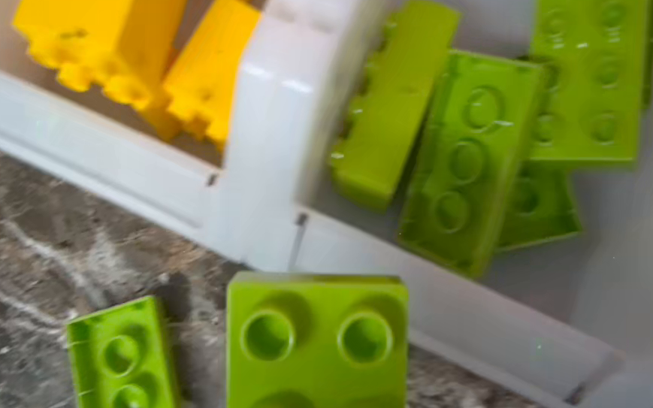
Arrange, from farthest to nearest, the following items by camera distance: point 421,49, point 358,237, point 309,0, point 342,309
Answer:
point 421,49, point 358,237, point 309,0, point 342,309

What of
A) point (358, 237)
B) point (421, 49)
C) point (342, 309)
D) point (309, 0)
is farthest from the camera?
point (421, 49)

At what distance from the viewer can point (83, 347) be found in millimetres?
175

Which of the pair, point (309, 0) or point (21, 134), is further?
point (21, 134)

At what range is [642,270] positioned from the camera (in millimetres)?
151

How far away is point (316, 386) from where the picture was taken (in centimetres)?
8.3

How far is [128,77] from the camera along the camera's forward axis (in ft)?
0.502

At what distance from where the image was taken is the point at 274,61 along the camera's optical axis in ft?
0.396

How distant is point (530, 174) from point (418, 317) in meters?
0.065

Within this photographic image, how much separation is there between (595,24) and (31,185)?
21.1 centimetres

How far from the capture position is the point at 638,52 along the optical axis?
0.510 ft

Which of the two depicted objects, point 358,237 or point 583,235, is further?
point 583,235

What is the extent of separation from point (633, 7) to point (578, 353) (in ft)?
0.324

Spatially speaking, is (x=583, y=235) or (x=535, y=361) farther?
(x=583, y=235)

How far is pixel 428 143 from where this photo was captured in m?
0.165

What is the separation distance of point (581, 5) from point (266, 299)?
0.140 m

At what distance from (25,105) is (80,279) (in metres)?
0.065

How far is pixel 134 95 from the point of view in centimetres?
16.0

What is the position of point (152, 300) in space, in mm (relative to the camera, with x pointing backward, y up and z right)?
(-176, -32, -61)

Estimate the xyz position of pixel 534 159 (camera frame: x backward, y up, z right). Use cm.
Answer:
(-16.1, 1.3, 6.5)

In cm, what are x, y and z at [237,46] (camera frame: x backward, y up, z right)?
(-17.0, 4.9, -3.0)

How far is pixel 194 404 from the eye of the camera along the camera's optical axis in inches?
7.13

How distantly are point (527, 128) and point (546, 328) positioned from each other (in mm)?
56
